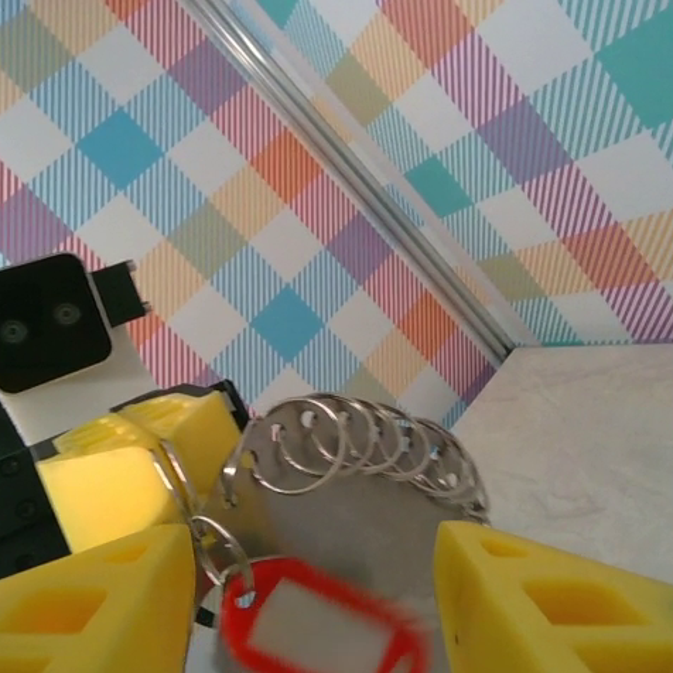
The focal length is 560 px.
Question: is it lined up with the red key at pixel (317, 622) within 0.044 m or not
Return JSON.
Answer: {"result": true}

